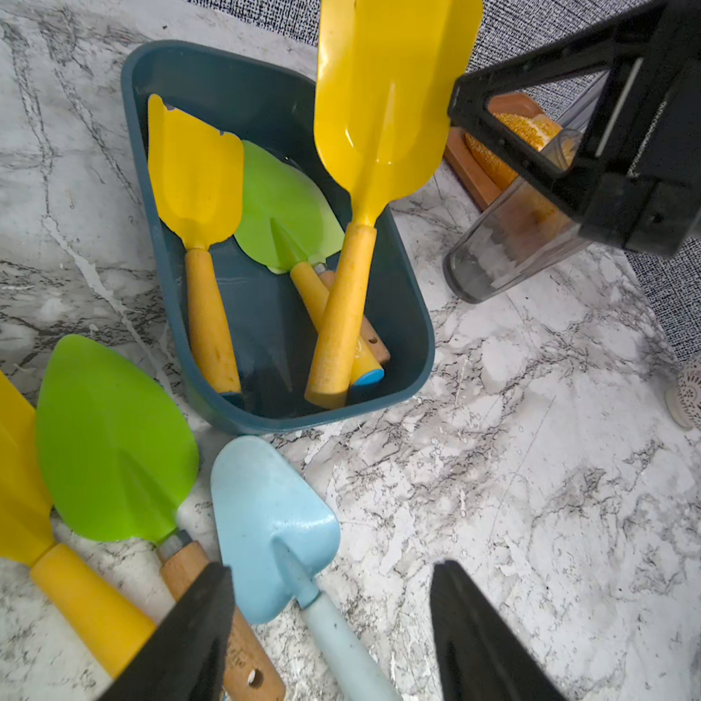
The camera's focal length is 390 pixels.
To get the wooden handle at 241,665 out of the picture by the longest sideways route, do I slide it left or right?
Right
After releasing the yellow shovel at 393,47, which way in the camera image should the wrist move to get to the wooden handle at 241,665, right or left?
Left
If paint floods the photo upward from the bottom, does the wooden handle at 241,665 stay clear of it longer than the yellow shovel at 393,47?
No
A curtain drawn across the picture starting from the right side would cover which first, the yellow shovel at 393,47 or the light blue shovel at 276,527?
The yellow shovel
Reading the picture as a north-up map, is the light blue shovel at 276,527 further south than the wooden handle at 241,665?
No
If the picture were flipped upside down, would the light blue shovel at 276,527 be below the yellow shovel at 393,47?
No
